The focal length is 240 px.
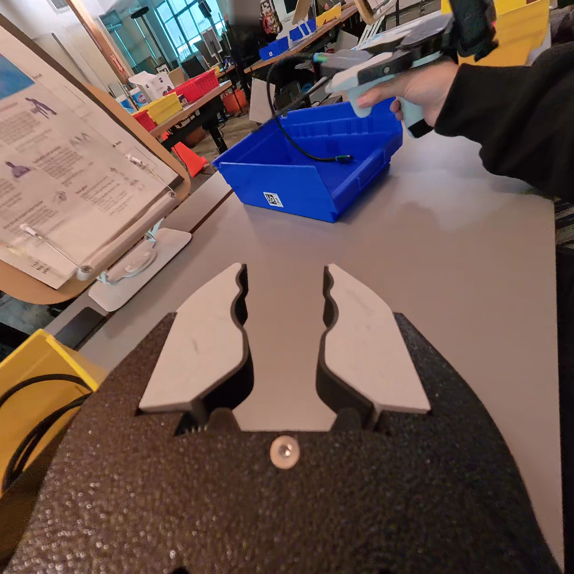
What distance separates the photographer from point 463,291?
0.818 ft

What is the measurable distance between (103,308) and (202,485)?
54.4cm

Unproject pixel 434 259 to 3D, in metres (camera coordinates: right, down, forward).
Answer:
(0.175, -0.033, 0.286)

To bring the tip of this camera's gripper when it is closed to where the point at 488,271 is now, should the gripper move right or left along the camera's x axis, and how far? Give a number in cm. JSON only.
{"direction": "right", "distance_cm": 21.2}

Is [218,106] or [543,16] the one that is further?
[218,106]

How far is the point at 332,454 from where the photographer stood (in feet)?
0.159

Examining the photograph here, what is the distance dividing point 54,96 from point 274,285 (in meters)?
0.458

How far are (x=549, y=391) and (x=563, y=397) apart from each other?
22mm

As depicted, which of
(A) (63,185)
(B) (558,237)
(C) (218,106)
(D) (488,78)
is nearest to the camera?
(D) (488,78)

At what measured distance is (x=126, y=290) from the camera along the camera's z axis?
482 millimetres

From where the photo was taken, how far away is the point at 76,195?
14.75 inches

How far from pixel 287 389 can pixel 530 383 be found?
7.85 inches

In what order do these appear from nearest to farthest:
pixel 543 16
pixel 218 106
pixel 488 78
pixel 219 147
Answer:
pixel 488 78
pixel 543 16
pixel 218 106
pixel 219 147

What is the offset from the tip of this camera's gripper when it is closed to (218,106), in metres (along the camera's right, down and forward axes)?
(-0.560, -1.465, 1.823)

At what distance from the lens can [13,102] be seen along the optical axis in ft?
1.149

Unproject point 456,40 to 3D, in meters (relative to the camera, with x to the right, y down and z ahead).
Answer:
(0.189, -0.274, 0.268)

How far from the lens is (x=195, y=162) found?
317.4cm

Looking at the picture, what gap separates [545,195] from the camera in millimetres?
287

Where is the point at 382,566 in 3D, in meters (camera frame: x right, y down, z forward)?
(0.015, 0.042, 0.036)

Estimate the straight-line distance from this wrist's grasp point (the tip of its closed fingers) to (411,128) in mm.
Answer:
364

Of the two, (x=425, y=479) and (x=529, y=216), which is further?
(x=529, y=216)

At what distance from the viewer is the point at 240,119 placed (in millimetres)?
4494

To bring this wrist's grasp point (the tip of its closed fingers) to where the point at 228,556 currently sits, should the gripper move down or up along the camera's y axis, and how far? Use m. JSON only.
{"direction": "down", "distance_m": 0.052}

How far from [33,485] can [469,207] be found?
54.2cm

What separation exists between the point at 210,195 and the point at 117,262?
29.6 cm

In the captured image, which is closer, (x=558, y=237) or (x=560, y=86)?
(x=560, y=86)

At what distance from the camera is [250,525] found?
4.0cm
